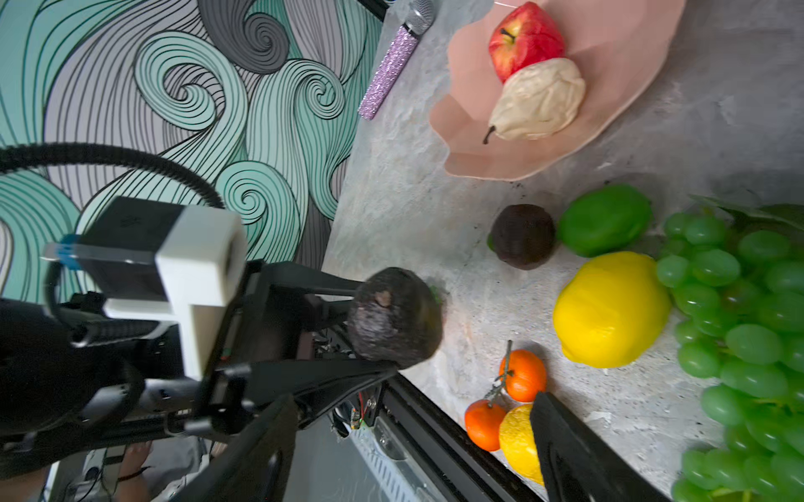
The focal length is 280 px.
Prompt: Taking the top-left corner as the origin, which would have the maximum y pixel coordinate, the red apple or the lemon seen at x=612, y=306?
Response: the lemon

Prompt: In image coordinates where y increases downward, which object has the smaller y value: the red apple or the lemon?
Response: the red apple

Prompt: Suppose the dark avocado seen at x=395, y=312 got nudged directly away from the lemon. Would it move to the left or right in the image?
Response: left

Prompt: If the lemon is tapped gently on its left side as the camera sees it, so it shifts a bit, are the dark avocado and the lemon further apart or closer together afterwards?
Response: further apart

Prompt: Should the camera swing right or left to carry the red apple away from the centre of the view?
Response: left

Prompt: If this image were split down the middle into two tiles, which tile would hold the part of the salmon-pink fruit bowl seen at x=618, y=34, left or right?
Response: right

